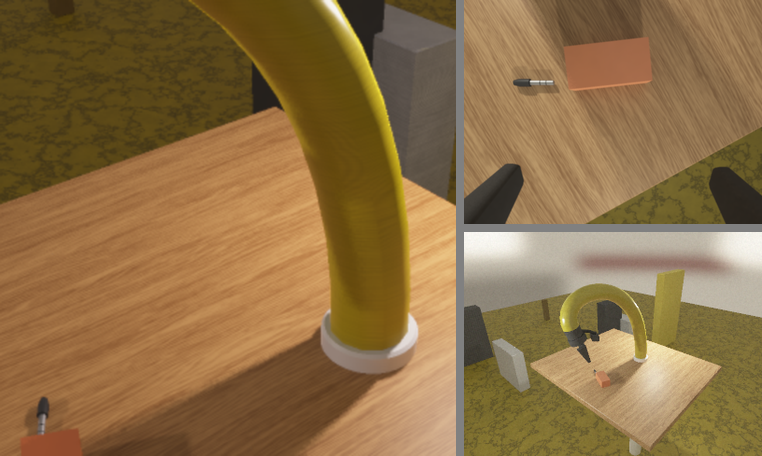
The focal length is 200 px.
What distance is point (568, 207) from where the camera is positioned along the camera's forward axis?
0.862 ft

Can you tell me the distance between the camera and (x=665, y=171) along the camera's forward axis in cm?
25.9

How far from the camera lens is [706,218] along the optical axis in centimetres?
112.9

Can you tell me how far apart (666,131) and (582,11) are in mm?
183

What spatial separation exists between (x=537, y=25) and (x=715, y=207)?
127.7 centimetres

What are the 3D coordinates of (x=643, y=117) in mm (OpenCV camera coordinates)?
(39, 7, 254)

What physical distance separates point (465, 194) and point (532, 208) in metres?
0.09

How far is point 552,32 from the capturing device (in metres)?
0.25

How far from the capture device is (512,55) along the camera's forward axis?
0.25 meters

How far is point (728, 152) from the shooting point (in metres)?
1.10

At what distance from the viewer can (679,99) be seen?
25.2 cm

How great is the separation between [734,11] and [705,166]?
102.8cm

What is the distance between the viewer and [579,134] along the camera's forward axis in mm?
256

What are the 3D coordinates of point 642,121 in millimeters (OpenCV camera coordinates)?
(38, 12, 254)

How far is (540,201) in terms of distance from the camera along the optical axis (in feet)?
0.86

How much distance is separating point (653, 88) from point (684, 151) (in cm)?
9.0

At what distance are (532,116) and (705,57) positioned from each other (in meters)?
0.23

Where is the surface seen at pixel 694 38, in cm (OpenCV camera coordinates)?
(10.0, -9.1, 24.7)
